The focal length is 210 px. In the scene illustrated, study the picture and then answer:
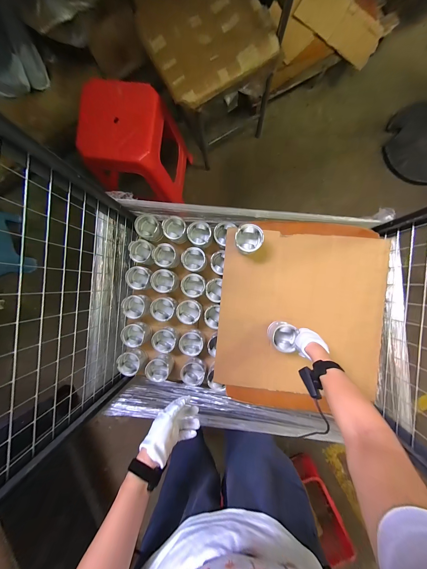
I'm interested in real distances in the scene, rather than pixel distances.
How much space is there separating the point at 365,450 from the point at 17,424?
654 millimetres

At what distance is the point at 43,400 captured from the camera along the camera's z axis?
503 mm

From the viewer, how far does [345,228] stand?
71.9 cm

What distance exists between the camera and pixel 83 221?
23.34 inches

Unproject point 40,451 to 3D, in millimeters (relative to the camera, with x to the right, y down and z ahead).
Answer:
(-416, 401, 501)

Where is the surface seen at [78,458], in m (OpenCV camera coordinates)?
(-0.656, 0.847, 1.013)

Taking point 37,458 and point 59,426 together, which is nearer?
point 37,458

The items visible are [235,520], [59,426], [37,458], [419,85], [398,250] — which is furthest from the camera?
[419,85]

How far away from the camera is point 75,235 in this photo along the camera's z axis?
56.6cm

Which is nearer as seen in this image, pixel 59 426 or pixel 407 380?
pixel 59 426

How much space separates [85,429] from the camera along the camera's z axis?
3.532ft

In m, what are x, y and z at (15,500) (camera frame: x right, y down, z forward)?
(-0.774, 0.842, 0.813)

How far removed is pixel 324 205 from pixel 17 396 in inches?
55.05

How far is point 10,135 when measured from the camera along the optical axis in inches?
15.15

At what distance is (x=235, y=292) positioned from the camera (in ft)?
2.516

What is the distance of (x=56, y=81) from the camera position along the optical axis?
0.988 m

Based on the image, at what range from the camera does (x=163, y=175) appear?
2.758 ft

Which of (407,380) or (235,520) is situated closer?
(235,520)

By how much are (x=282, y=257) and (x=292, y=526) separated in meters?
0.676

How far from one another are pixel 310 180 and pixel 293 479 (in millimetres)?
1265

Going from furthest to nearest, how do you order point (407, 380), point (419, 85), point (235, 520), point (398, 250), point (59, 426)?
1. point (419, 85)
2. point (398, 250)
3. point (407, 380)
4. point (59, 426)
5. point (235, 520)

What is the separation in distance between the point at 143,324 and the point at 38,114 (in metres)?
1.139

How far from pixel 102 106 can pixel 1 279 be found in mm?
671
